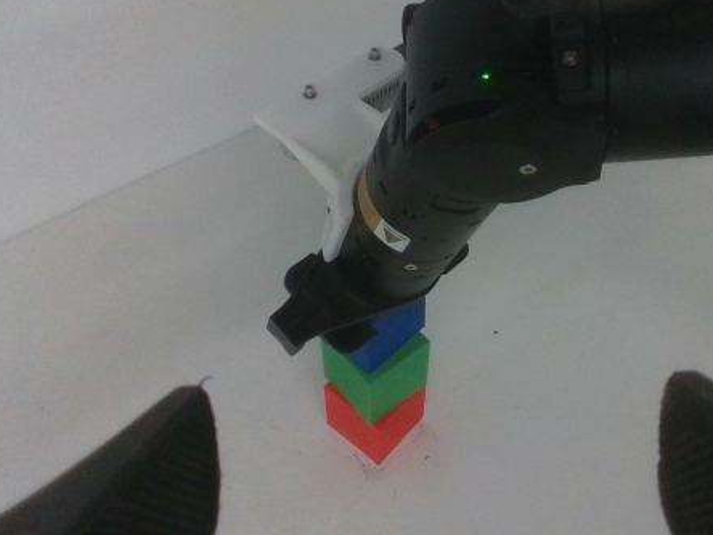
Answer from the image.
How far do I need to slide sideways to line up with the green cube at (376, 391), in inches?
1.1 inches to the left
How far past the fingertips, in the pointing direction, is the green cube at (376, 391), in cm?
about 28.1 centimeters
